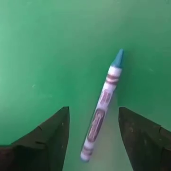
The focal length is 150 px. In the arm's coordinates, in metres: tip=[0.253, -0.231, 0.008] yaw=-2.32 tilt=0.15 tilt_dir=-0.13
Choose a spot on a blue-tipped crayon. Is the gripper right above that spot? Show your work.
Blue-tipped crayon: pixel (100, 107)
Where the gripper would land: (94, 112)
Error right in the picture ~ 0.004 m
Error up in the picture ~ 0.004 m
Picture right, in the arm's axes = (cos(yaw), sin(yaw)) = (cos(-2.32), sin(-2.32)) = (-0.681, -0.732)
Picture up, in the arm's axes = (-sin(yaw), cos(yaw)) = (0.732, -0.681)
Move = error right * picture right + error up * picture up = 0.004 * (-0.681, -0.732) + 0.004 * (0.732, -0.681) = (0.000, -0.006) m
New position = tip + move = (0.253, -0.231) + (0.000, -0.006) = (0.253, -0.237) m
Distance to move = sqrt(0.000**2 + (-0.006)**2) = 0.006 m
Lined up (within 0.02 m)? 0.006 < 0.02, so yes
